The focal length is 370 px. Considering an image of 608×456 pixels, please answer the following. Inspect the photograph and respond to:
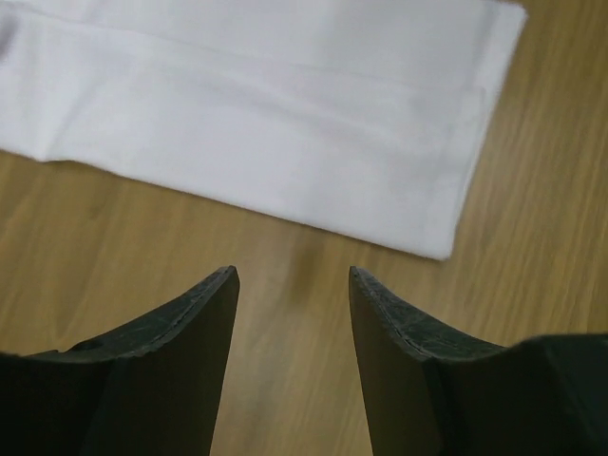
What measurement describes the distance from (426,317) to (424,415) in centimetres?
3.3

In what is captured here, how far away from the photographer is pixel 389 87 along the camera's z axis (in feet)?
0.869

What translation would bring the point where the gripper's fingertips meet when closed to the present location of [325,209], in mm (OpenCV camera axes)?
(19, -33, 116)

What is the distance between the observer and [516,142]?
0.259m

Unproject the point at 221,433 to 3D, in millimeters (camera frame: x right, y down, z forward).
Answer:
(-62, 145, 268)

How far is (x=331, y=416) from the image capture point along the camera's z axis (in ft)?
0.860

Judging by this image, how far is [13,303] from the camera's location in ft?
0.930

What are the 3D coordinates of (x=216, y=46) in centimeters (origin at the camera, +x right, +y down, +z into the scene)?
(-6.8, -14.0, 27.6)

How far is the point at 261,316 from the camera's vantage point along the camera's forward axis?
10.56 inches

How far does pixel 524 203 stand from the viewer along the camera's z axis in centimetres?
25.7

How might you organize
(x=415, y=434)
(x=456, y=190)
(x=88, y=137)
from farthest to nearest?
(x=88, y=137) → (x=456, y=190) → (x=415, y=434)

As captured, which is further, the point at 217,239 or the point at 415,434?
the point at 217,239

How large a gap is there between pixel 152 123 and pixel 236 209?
0.299 feet

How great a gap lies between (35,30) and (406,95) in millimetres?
291

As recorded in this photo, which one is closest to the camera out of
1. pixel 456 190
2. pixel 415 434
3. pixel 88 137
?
pixel 415 434

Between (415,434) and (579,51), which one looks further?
(579,51)

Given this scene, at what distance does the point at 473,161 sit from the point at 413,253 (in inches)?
3.00

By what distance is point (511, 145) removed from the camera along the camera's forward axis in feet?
0.850

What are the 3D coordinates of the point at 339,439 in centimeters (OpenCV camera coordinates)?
(2.3, 14.6, 26.1)

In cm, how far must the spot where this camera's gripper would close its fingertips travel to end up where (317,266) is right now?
11.8

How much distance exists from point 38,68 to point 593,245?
0.431m

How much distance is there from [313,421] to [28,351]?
22.3 centimetres

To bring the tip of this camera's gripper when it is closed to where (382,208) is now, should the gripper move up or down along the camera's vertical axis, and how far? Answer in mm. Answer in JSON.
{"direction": "up", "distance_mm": 34}

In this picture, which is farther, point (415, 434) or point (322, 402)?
point (322, 402)

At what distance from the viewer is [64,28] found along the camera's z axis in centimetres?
28.7

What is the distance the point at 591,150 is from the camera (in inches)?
10.05

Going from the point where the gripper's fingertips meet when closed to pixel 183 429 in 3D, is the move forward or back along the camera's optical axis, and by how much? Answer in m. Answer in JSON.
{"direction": "back", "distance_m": 0.059}
